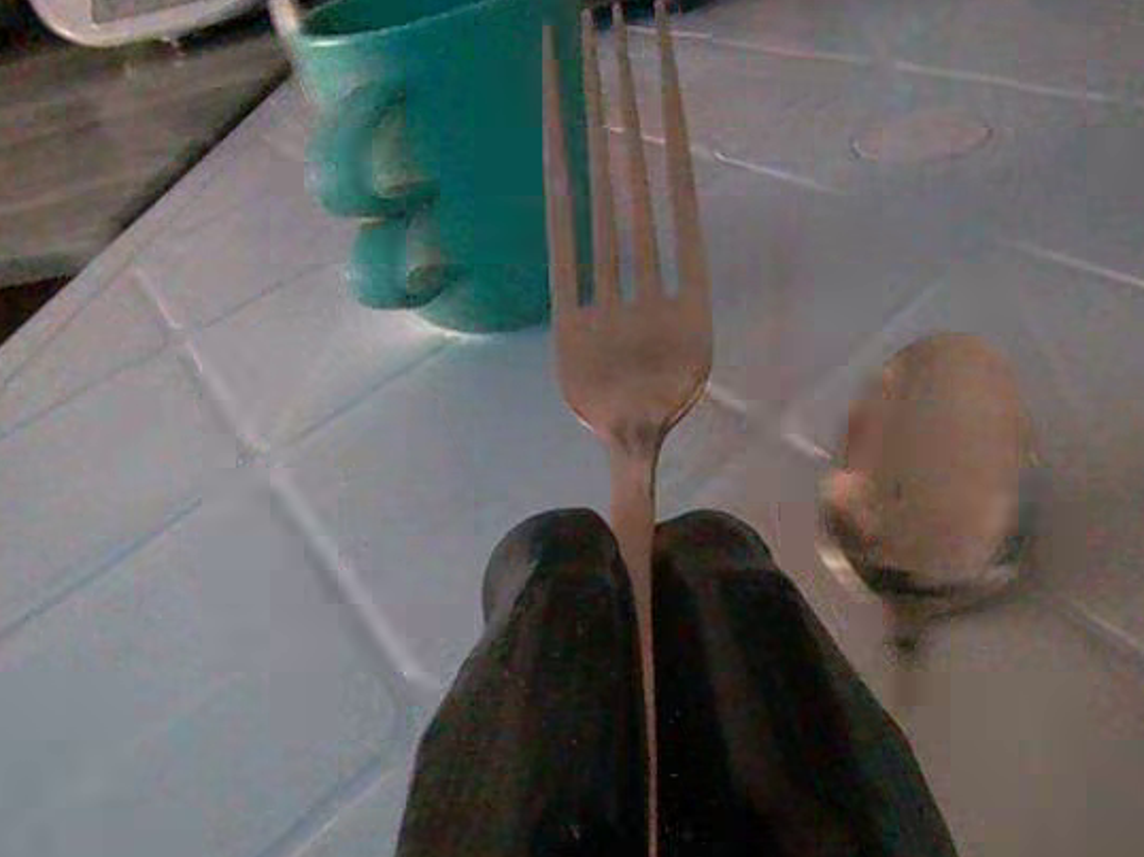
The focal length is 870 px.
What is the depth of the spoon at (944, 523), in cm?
15.6
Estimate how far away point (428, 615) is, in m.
0.181
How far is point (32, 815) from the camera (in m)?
0.163
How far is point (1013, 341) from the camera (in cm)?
21.0
